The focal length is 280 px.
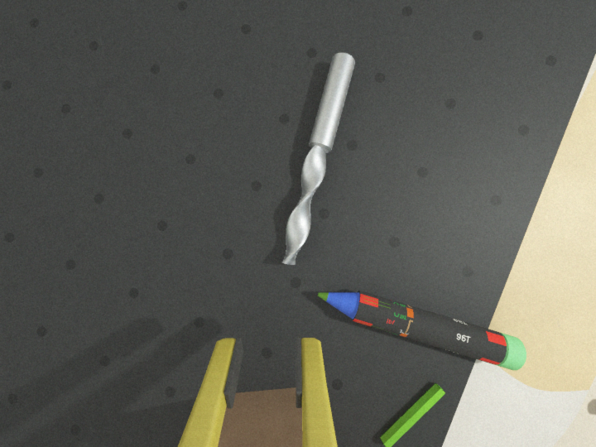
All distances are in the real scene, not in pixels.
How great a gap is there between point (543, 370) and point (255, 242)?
15.7cm

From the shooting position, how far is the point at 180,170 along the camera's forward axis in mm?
149

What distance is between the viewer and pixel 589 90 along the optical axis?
0.466 ft

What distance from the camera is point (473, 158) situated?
0.463 ft

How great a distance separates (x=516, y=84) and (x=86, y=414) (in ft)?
0.923

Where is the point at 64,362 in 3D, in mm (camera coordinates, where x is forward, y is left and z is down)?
(147, 124, 74)

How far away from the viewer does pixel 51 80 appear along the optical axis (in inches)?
6.12

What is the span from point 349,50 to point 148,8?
0.375 feet

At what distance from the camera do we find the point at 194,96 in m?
0.150

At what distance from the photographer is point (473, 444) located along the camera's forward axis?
13.7cm

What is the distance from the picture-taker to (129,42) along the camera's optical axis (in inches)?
6.06

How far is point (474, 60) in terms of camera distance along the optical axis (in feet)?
0.470

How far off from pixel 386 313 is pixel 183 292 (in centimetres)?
10.2

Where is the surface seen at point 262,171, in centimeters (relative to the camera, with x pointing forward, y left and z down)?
(14.6, 1.9, -2.7)
